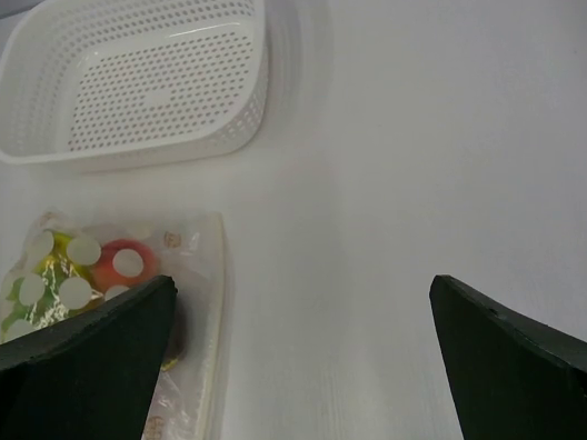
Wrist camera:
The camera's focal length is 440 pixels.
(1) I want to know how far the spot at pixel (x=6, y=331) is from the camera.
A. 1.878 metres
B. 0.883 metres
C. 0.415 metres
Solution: C. 0.415 metres
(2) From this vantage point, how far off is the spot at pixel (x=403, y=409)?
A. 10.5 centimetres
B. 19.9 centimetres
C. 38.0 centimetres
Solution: C. 38.0 centimetres
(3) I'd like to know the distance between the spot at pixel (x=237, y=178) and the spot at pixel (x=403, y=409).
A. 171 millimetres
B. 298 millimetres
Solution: B. 298 millimetres
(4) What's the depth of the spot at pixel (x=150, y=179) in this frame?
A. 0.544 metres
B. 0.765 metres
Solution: A. 0.544 metres
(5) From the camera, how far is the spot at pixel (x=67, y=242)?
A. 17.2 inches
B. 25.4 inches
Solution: A. 17.2 inches
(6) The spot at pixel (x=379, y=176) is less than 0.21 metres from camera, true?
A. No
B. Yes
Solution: A. No
